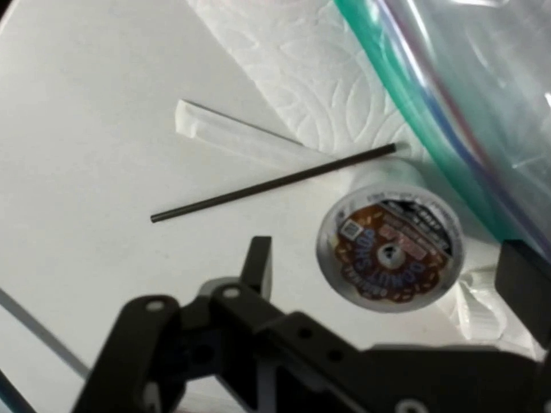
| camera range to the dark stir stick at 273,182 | 19 cm. |
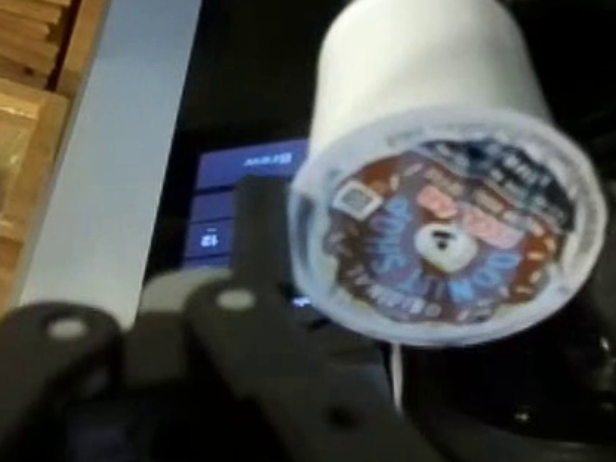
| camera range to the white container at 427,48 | 16 cm. |
